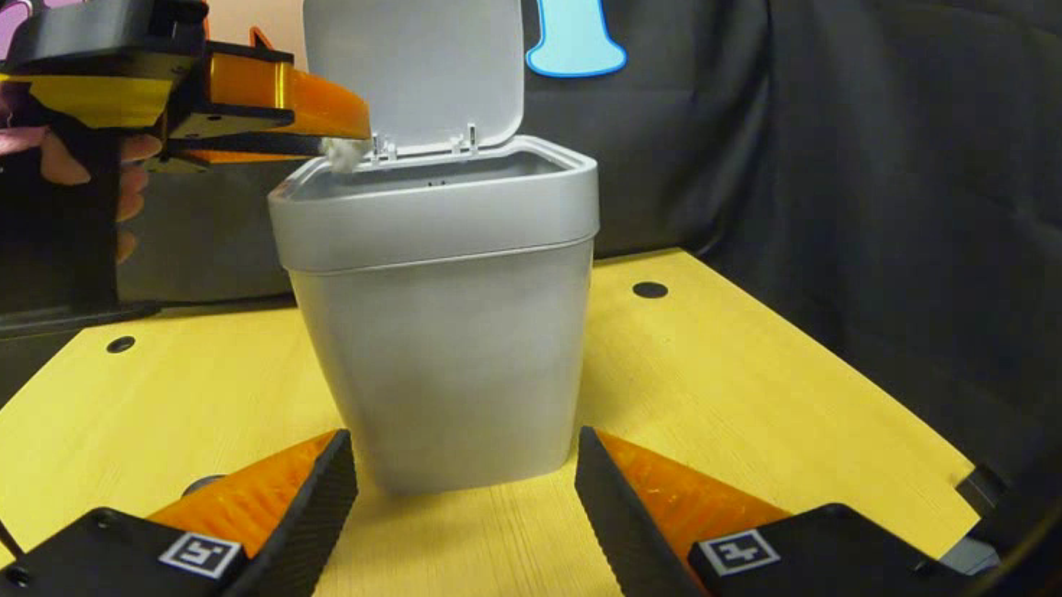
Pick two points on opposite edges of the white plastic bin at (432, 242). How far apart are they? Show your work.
Real span: about 18.3 cm
Edges: (276, 240), (597, 211)
Span in the image = sqrt((597 - 276)^2 + (240 - 211)^2) = 322 px
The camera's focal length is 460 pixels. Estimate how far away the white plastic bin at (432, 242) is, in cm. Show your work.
Distance = focal length * real span / span in the image = 460 * 18.3 / 322 = 26.1 cm
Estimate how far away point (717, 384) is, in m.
0.443
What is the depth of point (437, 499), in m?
0.339
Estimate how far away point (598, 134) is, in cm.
66.8
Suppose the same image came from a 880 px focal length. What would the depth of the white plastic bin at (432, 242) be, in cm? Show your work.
Distance = focal length * real span / span in the image = 880 * 18.3 / 322 = 50.0 cm
